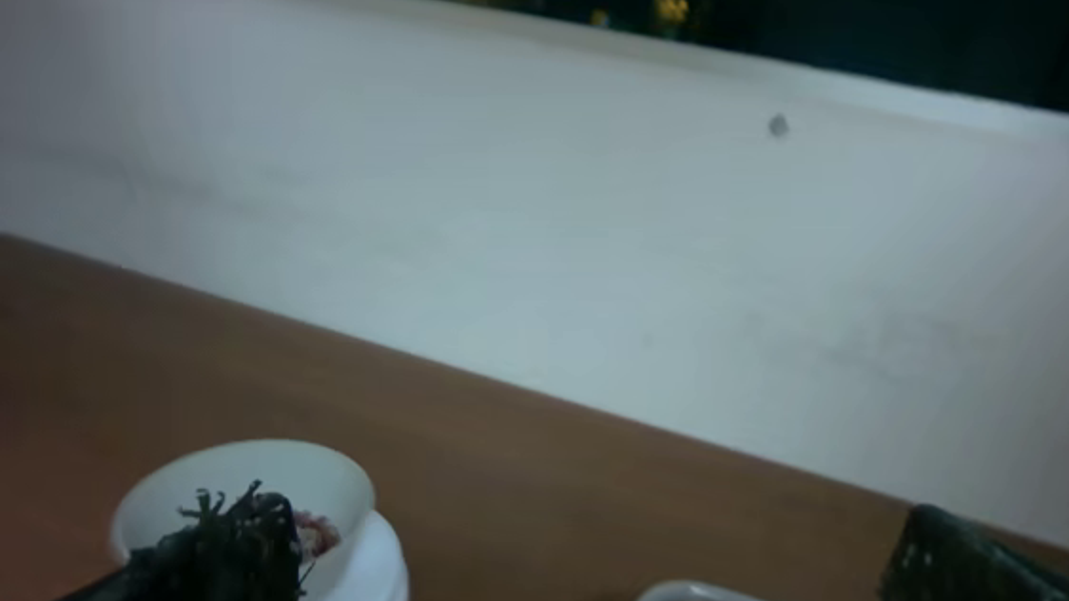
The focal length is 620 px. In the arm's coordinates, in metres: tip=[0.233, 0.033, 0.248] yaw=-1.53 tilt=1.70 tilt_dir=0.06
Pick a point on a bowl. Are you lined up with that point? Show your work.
Bowl: pixel (301, 470)
Going straight down, the gripper lands: below the image
Offset right in the image: about -0.159 m
Offset up in the image: about 0.254 m
Image right, in the arm's axes = (cos(yaw), sin(yaw)) = (cos(-1.53), sin(-1.53)) = (0.041, -0.999)
Image up, in the arm's axes = (-sin(yaw), cos(yaw)) = (0.999, 0.041)
Move = offset right * image right + offset up * image up = -0.159 * (0.041, -0.999) + 0.254 * (0.999, 0.041) = (0.247, 0.169) m
New position = tip + move = (0.233, 0.033) + (0.247, 0.169) = (0.480, 0.202) m
Length of the move = sqrt(0.247^2 + 0.169^2) = 0.299 m
Lined up (within 0.02 m)? 0.299 >= 0.02, so no
